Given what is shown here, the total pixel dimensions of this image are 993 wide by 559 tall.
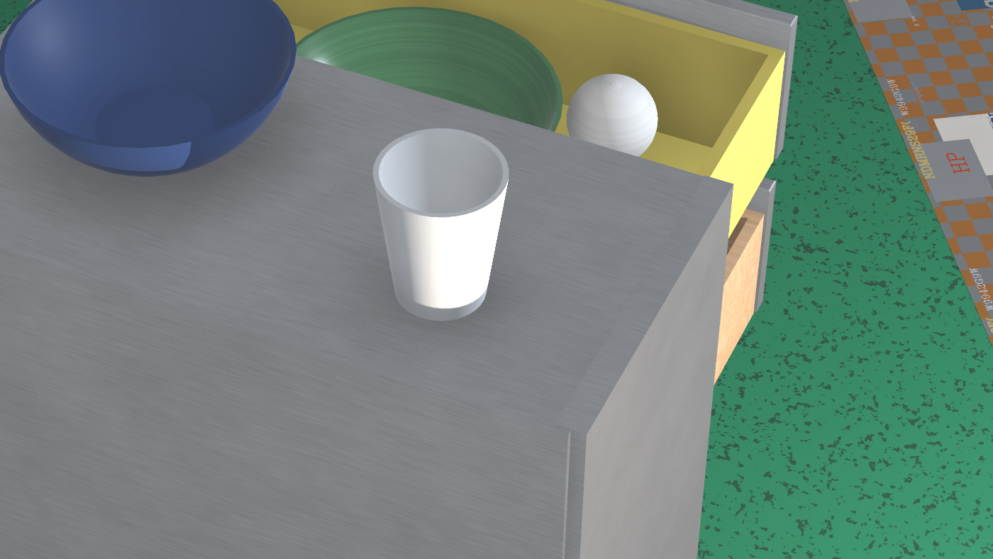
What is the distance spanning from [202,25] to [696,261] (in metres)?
0.32

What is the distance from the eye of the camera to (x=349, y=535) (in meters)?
1.52

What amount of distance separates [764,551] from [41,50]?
0.74 metres

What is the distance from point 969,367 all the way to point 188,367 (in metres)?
0.88

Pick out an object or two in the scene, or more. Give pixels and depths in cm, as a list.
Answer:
- bowl (147,78): 158.8 cm

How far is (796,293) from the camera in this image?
2241 millimetres

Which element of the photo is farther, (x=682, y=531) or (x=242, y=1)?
(x=682, y=531)

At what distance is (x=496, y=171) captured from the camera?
1.43m

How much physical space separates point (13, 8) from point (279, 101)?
976mm

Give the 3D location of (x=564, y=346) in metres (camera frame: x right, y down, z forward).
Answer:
(0.035, 0.035, 1.441)

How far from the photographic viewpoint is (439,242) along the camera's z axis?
1.41 m

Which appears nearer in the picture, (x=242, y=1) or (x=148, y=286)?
(x=148, y=286)

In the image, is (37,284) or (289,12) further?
(289,12)

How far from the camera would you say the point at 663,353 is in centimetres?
149.9

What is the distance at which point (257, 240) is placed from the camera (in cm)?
149.7

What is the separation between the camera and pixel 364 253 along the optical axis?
149.0cm

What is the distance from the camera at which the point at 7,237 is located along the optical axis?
58.87 inches

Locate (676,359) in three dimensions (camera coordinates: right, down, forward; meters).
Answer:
(0.099, 0.044, 1.532)
